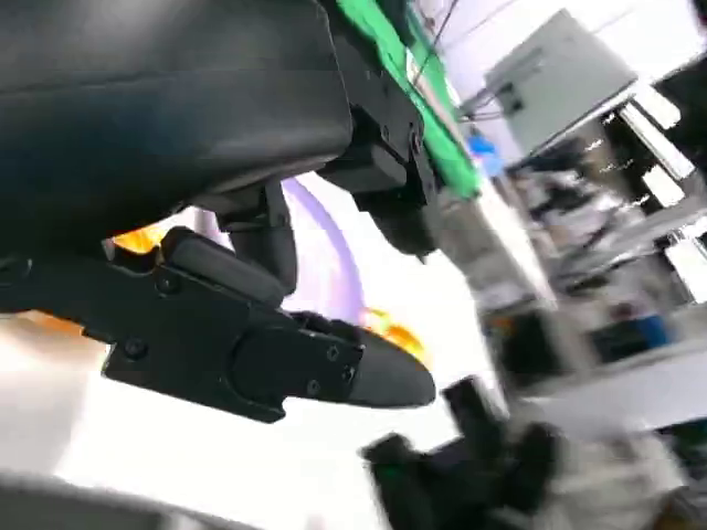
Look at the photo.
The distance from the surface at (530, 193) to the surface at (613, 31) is 114 cm.
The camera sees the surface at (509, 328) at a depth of 276 cm.
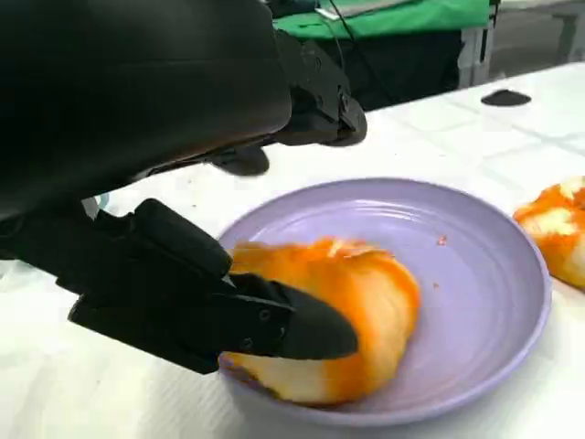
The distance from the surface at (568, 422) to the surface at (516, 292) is 6 cm.
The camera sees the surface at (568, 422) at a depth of 15 cm.
